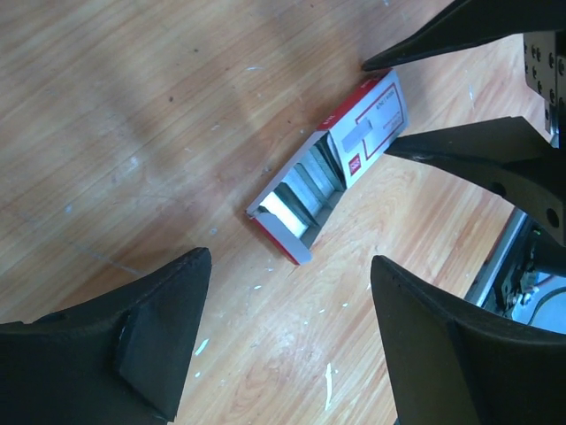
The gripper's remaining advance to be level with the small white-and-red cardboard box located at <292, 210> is 32 mm.
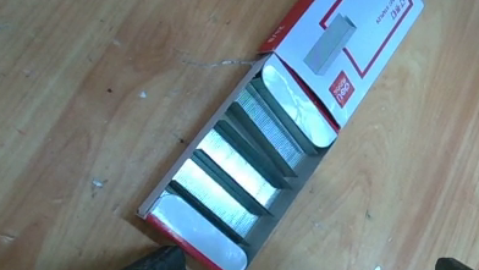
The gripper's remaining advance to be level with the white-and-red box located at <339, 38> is 72 mm.
